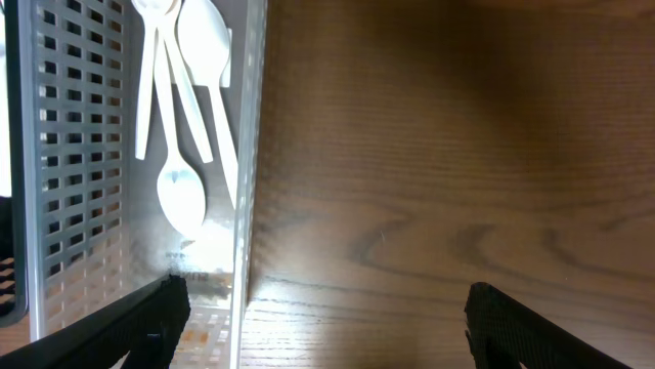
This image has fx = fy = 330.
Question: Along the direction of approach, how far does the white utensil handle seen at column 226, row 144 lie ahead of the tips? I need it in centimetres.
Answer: Looking down the gripper's axis, the fingertips are behind the white utensil handle seen at column 226, row 144 by 18.2 centimetres.

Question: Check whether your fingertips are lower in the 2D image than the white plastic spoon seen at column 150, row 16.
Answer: Yes.

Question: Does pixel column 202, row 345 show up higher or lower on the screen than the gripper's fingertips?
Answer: In the shot, pixel column 202, row 345 appears lower than the gripper's fingertips.

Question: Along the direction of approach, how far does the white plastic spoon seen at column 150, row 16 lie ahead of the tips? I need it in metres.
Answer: The approach depth from the fingertips to the white plastic spoon seen at column 150, row 16 is about 0.200 metres.

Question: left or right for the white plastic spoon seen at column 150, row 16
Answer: To line up with the white plastic spoon seen at column 150, row 16, the gripper must shift left.

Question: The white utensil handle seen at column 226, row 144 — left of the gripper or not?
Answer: yes

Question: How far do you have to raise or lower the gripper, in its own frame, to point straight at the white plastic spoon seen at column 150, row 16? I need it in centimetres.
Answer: The up/down move of the end effector in its own frame that lines it up with the white plastic spoon seen at column 150, row 16 is 8.2 centimetres up.

